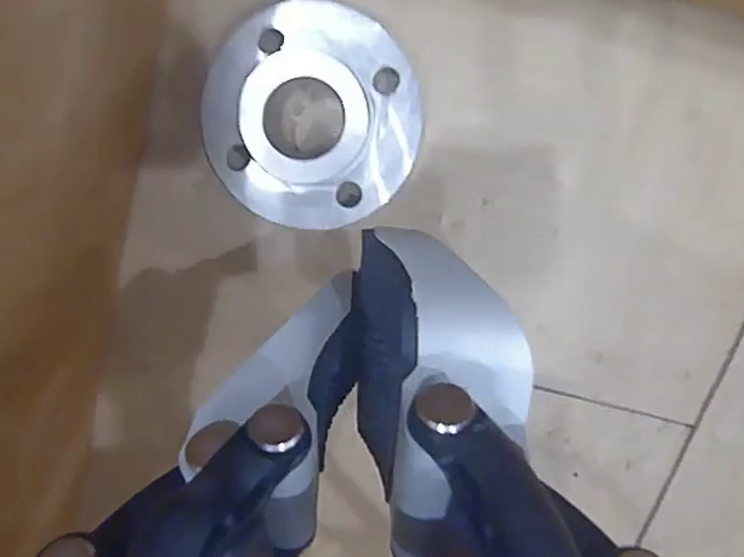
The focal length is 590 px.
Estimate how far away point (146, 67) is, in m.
0.147
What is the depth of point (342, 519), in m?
0.184
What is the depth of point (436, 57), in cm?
14.8
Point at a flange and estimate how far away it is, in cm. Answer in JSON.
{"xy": [314, 112], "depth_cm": 15.4}
